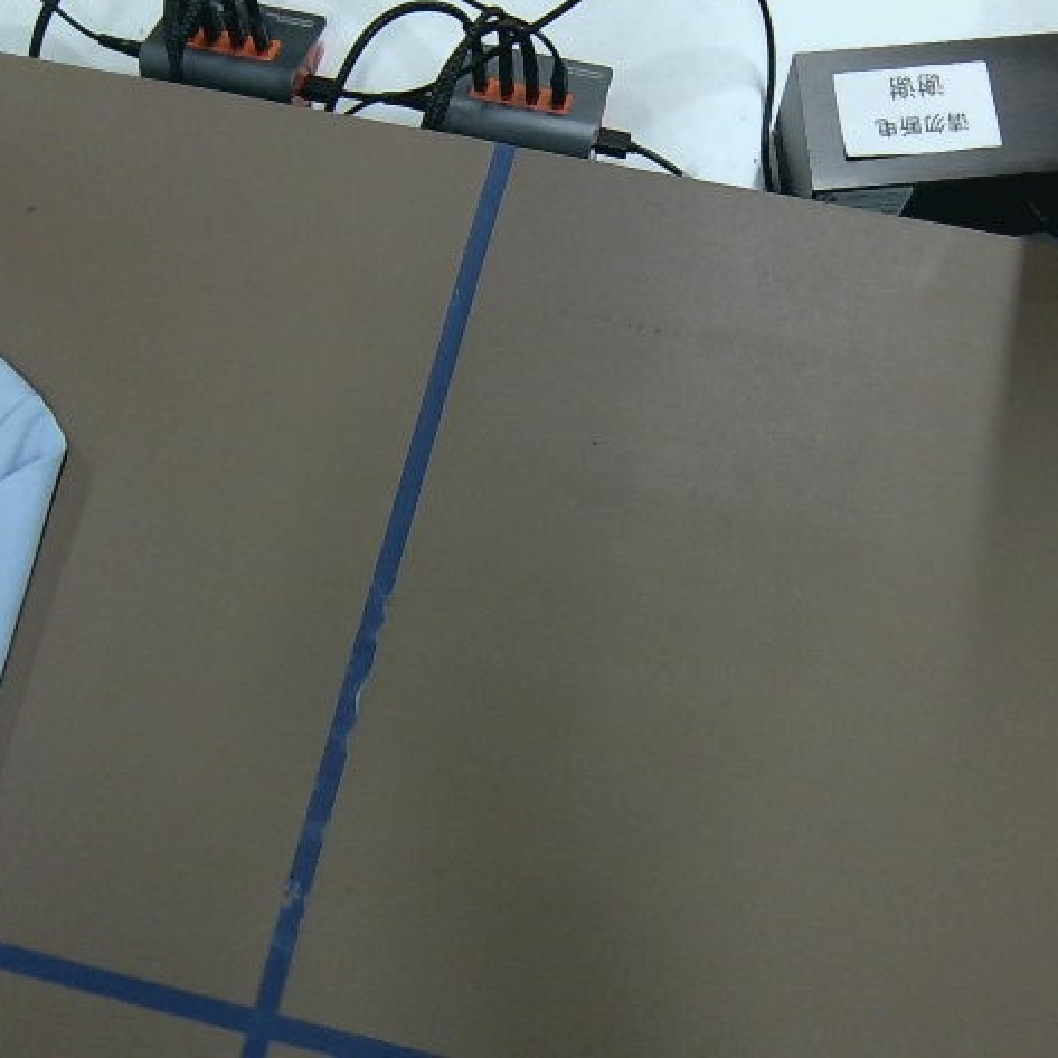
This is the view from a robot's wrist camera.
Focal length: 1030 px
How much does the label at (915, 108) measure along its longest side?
0.079 meters
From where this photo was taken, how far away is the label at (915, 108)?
0.532 meters
